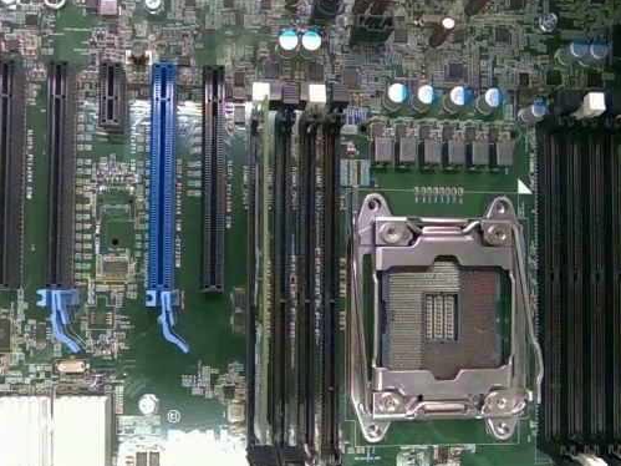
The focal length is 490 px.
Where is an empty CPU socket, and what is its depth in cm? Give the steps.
Location: (443, 305)
Opposite edges: (441, 219), (445, 417)
Size in pixels = √((445 − 441)² + (417 − 219)²) = 198 px
Actual size ≈ 8.2 cm
Distance = focal length × actual size ÷ size in pixels = 490 × 8.2 ÷ 198 = 20.3 cm
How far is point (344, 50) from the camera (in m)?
0.208
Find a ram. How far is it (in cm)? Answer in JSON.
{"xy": [263, 274], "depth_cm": 20.2}
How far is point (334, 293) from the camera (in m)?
0.203
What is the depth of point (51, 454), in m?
0.190
